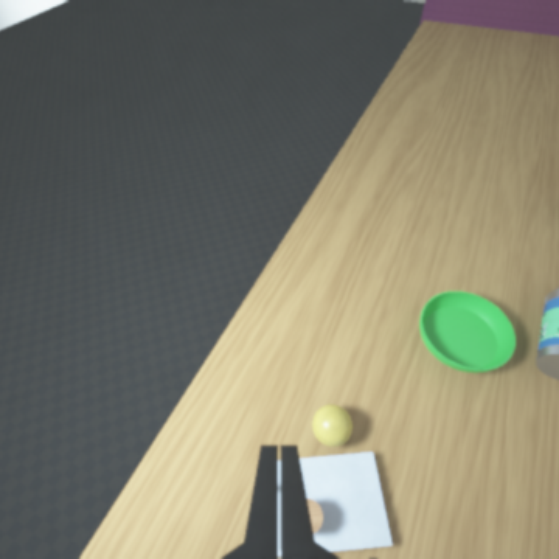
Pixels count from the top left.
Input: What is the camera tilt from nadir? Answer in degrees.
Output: 36°.
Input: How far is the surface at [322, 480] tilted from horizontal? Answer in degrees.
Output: 0°.
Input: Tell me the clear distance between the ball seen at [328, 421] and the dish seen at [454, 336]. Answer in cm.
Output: 16.3 centimetres.
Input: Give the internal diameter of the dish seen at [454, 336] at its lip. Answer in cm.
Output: 13.1 centimetres.
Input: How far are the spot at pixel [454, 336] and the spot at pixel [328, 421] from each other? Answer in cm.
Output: 26.2 centimetres.
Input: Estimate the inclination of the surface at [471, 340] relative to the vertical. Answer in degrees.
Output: 90°.
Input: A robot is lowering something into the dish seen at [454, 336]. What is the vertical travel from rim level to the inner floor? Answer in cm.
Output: 2.9 centimetres.
